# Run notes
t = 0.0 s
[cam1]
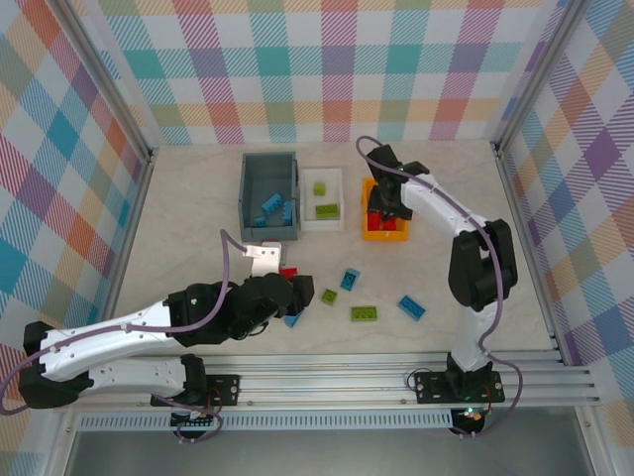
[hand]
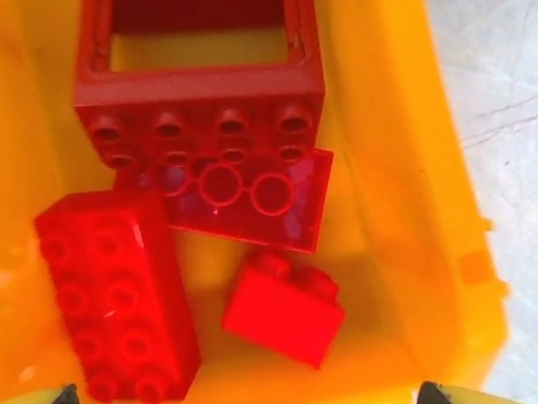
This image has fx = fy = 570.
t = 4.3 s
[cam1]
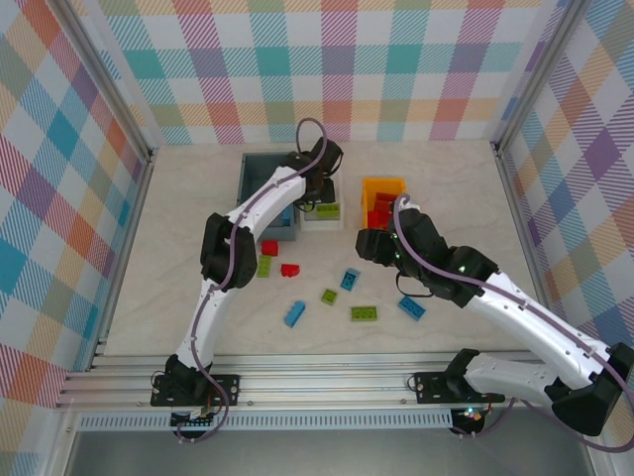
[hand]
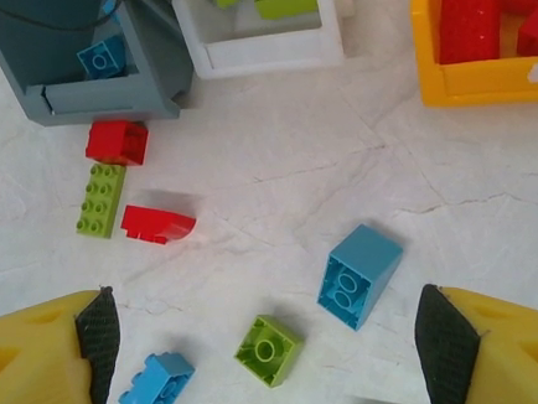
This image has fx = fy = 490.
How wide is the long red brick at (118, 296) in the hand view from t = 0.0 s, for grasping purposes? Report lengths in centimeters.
3.6cm

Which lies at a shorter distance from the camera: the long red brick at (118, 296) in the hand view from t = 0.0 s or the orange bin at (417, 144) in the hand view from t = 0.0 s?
the orange bin

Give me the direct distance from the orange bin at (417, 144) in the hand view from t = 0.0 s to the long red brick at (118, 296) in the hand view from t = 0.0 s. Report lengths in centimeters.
9.0cm

